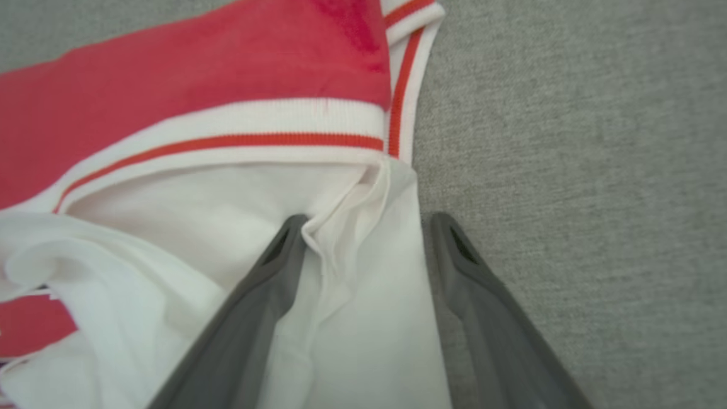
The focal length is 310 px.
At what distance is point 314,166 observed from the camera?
89 mm

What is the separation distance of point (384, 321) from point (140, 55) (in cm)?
12.4

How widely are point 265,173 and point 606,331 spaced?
10.6cm

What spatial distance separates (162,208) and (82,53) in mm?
77

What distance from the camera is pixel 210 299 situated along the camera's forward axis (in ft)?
0.280

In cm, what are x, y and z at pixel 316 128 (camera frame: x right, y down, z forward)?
(-1.3, -2.1, 8.7)

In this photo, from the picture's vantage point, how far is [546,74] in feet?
0.307

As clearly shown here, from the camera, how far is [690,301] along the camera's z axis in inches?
3.29

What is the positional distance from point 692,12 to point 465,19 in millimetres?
68

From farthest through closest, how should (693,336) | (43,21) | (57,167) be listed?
(43,21)
(57,167)
(693,336)

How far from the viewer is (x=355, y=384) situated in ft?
0.297

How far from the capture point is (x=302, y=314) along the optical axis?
9.1cm

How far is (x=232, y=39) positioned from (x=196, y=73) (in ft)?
0.052

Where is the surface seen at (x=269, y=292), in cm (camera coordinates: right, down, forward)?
(-2.2, 2.1, 7.3)

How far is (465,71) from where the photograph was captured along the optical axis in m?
0.097

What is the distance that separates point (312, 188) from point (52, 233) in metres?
0.078

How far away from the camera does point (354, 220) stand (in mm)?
91

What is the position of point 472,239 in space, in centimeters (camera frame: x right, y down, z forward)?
(3.2, 1.0, 9.2)

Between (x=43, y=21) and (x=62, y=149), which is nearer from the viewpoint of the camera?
(x=62, y=149)

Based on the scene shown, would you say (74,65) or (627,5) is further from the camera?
(74,65)

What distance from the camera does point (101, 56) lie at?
0.111m

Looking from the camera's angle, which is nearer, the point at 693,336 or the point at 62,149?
the point at 693,336

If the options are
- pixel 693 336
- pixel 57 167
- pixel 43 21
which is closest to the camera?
pixel 693 336
